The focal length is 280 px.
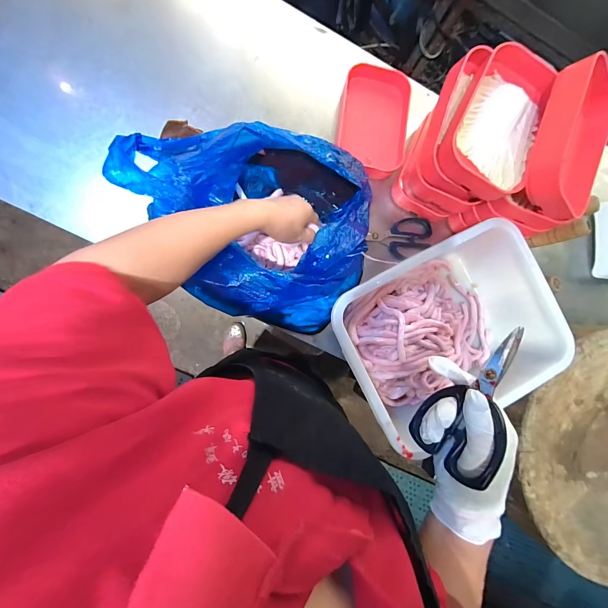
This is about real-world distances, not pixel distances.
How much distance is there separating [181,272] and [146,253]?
0.039 metres

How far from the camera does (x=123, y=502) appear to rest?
0.130 metres

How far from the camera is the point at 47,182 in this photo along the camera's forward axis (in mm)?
455

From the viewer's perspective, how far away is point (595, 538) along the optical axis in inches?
17.79

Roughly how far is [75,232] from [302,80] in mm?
487

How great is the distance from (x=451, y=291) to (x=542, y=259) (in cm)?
26.9

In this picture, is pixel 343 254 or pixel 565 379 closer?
pixel 343 254

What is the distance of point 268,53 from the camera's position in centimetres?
51.5

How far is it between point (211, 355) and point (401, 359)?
0.959 meters

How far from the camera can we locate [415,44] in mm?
1007

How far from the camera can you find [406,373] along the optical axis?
43.5 cm

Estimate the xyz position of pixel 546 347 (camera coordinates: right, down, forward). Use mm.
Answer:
(389, 71, 452)

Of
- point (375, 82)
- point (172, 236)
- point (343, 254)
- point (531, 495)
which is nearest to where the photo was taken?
point (172, 236)

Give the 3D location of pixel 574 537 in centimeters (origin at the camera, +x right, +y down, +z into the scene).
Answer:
(42.6, 36.7, 44.3)

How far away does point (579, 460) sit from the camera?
45.3 centimetres

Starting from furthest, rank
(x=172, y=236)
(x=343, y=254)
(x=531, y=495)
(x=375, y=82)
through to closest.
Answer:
(x=375, y=82), (x=531, y=495), (x=343, y=254), (x=172, y=236)

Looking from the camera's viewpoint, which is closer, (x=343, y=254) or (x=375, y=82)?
(x=343, y=254)

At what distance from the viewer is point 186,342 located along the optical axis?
1.224m

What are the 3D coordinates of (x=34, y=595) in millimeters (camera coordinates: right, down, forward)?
(-92, 100, 97)

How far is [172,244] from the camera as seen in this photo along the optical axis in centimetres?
29.4

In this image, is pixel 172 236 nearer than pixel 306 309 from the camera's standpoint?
Yes

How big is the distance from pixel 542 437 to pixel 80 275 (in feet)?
2.096

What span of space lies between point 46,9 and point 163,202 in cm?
44.6
